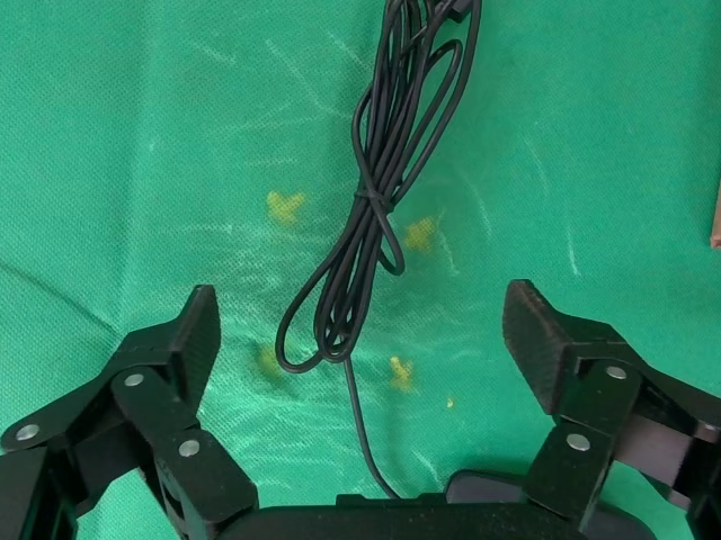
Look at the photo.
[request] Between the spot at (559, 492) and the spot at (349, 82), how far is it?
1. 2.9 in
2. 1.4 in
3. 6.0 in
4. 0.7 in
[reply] 3
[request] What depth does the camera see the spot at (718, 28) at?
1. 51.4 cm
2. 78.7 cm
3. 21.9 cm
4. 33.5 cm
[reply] 3
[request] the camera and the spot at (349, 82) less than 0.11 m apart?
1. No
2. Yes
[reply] 1
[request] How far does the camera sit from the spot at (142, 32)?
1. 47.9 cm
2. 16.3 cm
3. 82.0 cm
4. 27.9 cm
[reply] 2
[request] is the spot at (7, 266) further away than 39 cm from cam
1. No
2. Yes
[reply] 1
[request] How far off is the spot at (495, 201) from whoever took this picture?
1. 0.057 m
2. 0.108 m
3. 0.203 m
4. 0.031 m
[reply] 3
